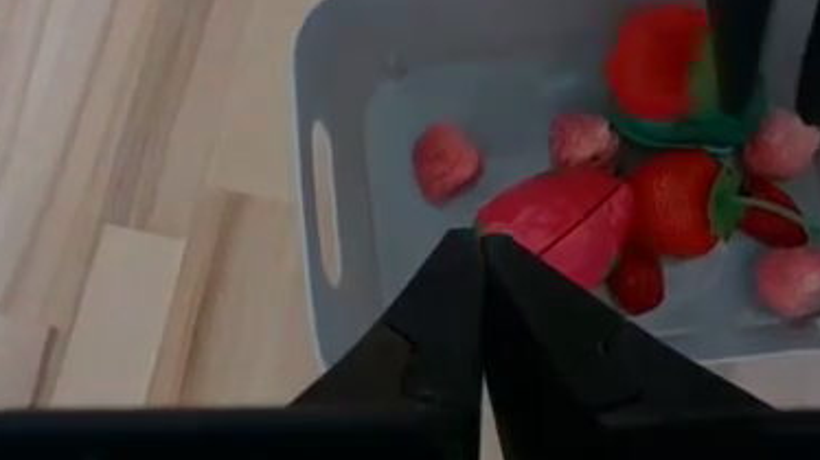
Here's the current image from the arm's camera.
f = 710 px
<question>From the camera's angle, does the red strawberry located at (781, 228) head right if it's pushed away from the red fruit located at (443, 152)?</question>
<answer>yes</answer>
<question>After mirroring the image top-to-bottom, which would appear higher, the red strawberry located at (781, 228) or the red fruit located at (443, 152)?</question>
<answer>the red strawberry</answer>
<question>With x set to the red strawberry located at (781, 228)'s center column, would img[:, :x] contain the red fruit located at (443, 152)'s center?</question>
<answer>yes</answer>
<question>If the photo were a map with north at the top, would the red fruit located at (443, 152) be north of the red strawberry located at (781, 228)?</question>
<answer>yes</answer>
